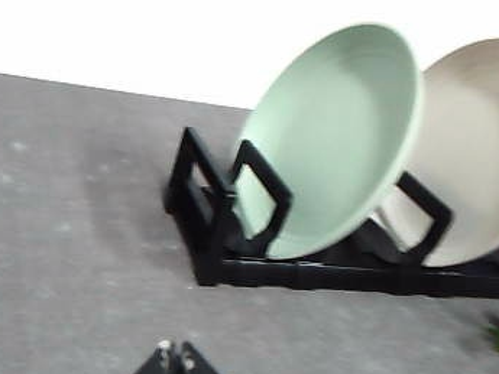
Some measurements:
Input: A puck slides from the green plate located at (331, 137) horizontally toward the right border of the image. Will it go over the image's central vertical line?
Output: No
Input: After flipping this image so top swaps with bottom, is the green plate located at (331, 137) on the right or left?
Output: Right
